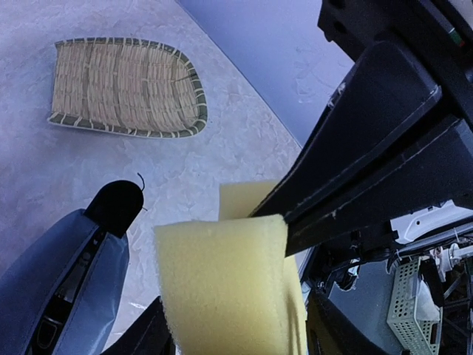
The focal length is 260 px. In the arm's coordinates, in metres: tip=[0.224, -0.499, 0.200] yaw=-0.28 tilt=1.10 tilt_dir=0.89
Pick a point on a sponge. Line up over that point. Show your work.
Sponge: pixel (222, 288)
Spot straight below the gripper: (124, 303)
Gap right in the image ≈ -0.030 m, ignoring height (the point only appears right of the landing spot because of the viewpoint)
Gap up in the image ≈ 0.004 m
Image right, in the arm's axes = (cos(yaw), sin(yaw)) = (cos(-0.28), sin(-0.28)) = (0.961, -0.276)
Image up, in the arm's axes = (-sin(yaw), cos(yaw)) = (0.276, 0.961)
Move = gap right × image right + gap up × image up = -0.030 × (0.961, -0.276) + 0.004 × (0.276, 0.961) = (-0.028, 0.012) m
Goal = tip + move = (0.224, -0.499) + (-0.028, 0.012) = (0.196, -0.487) m
Length of the move = √((-0.028)² + 0.012²) = 0.030 m
Lined up already (within 0.02 m)? 0.030 ≥ 0.02, so no
